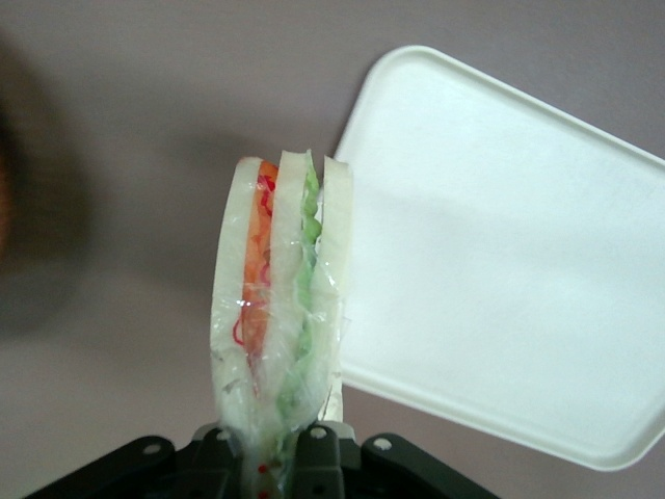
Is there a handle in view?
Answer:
nope
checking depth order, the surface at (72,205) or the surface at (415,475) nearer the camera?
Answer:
the surface at (415,475)
